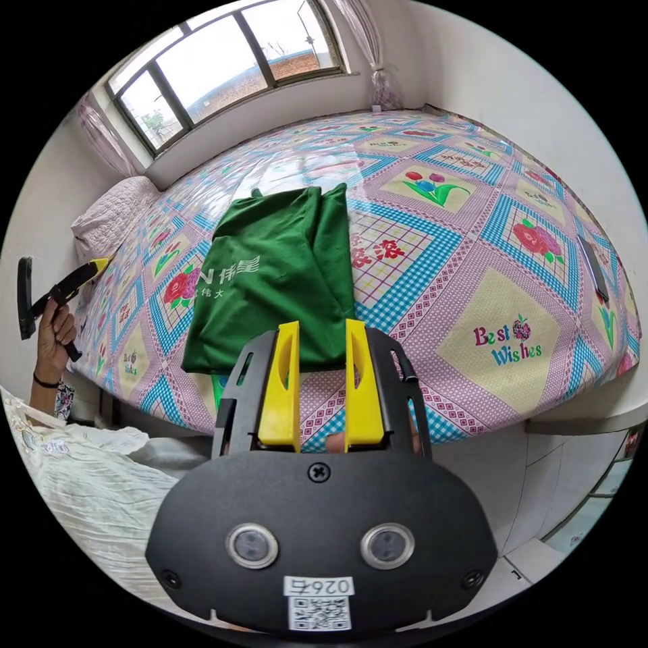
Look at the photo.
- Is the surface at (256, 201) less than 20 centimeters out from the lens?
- no
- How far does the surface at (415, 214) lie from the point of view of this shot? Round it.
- 28 centimeters
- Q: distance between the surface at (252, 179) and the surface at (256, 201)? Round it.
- 34 centimeters
